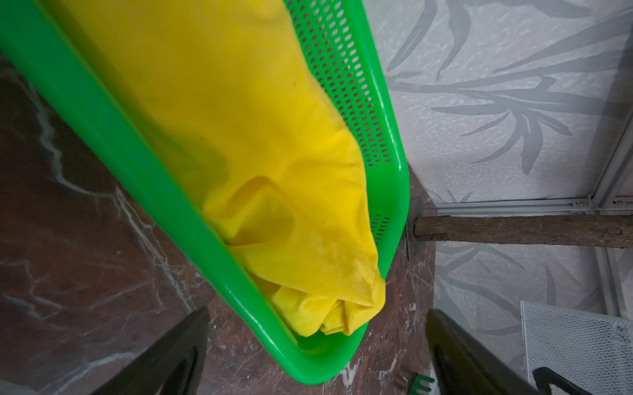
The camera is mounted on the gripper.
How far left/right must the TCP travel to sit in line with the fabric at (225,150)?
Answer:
left: 5.4 centimetres
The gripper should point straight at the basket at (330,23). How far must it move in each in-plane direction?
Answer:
right: 1.8 centimetres, up: 13.6 centimetres
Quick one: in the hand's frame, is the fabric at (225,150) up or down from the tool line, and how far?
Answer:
up: 5.1 centimetres
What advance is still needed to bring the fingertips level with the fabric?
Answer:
6.8 centimetres
